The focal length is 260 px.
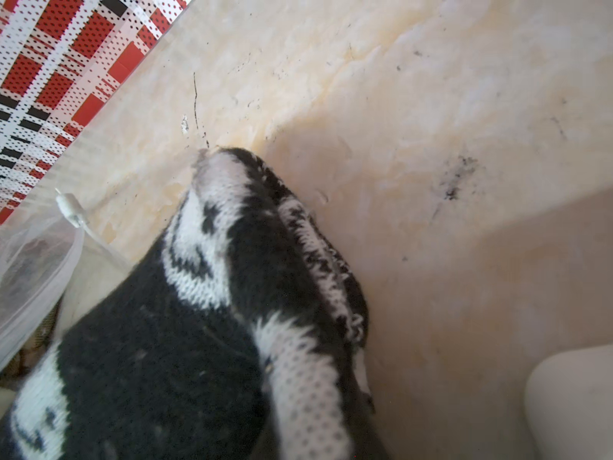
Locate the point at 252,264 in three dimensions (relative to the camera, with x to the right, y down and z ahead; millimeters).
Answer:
(-15, 9, 73)

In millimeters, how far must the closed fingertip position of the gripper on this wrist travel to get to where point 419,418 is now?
50

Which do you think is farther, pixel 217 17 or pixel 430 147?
pixel 217 17

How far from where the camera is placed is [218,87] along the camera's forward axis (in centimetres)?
23.3

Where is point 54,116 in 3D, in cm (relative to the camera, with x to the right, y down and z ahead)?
(-41.7, -17.5, 43.6)

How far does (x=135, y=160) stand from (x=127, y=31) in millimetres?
210

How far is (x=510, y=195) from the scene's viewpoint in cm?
10.4

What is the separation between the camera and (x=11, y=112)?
411 mm

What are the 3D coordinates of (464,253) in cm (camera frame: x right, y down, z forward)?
(6.8, 1.0, 10.9)

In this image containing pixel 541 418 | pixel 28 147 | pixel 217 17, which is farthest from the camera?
pixel 28 147

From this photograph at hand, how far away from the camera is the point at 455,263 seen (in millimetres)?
110

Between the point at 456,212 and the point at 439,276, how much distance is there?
0.092ft

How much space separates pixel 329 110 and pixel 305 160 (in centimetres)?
3.3

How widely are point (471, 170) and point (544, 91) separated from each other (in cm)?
4.1

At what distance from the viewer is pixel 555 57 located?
106 millimetres

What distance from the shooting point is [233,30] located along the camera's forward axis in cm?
24.1

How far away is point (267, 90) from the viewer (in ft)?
0.646

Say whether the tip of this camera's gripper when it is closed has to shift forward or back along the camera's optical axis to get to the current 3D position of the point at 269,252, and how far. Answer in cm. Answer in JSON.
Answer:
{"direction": "back", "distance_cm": 2.2}

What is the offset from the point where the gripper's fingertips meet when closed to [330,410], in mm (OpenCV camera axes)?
(1, -15, -42)

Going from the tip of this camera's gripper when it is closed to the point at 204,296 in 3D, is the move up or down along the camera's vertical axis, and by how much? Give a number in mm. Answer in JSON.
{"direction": "up", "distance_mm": 28}

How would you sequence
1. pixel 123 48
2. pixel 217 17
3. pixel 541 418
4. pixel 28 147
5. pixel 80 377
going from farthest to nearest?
pixel 28 147, pixel 123 48, pixel 217 17, pixel 80 377, pixel 541 418

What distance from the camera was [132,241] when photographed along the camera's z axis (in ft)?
0.832

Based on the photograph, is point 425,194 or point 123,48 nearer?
point 425,194

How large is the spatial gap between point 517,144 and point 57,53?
0.542 meters

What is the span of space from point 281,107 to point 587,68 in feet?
0.523

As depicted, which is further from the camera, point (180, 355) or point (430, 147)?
point (430, 147)

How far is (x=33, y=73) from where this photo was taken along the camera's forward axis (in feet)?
1.231
